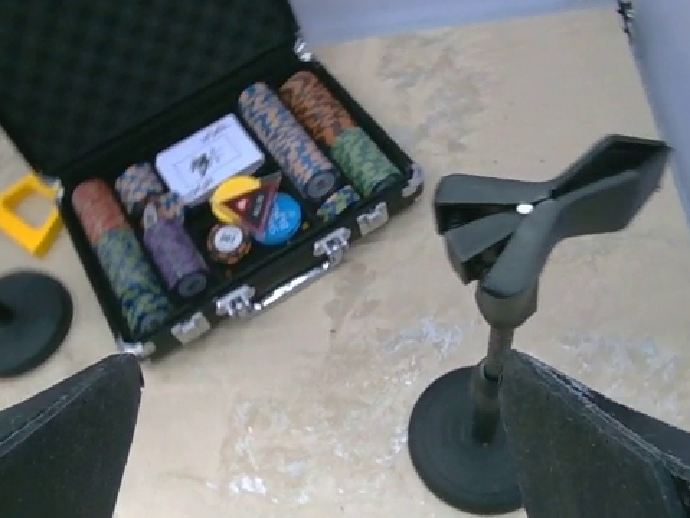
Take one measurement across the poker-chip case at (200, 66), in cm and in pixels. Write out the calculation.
Actual size: about 29.9 cm
Opposite edges: (35, 169), (292, 10)
Apparent size = sqrt((292 - 35)^2 + (169 - 10)^2) = 302 px
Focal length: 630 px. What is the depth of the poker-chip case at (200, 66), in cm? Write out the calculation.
Distance from the camera = focal length * actual size / apparent size = 630 * 29.9 / 302 = 62.4 cm
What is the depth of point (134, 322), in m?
0.521
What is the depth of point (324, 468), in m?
0.481
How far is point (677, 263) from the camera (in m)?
0.507
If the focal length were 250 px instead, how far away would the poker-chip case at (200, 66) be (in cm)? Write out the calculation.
Distance from the camera = focal length * actual size / apparent size = 250 * 29.9 / 302 = 24.8 cm
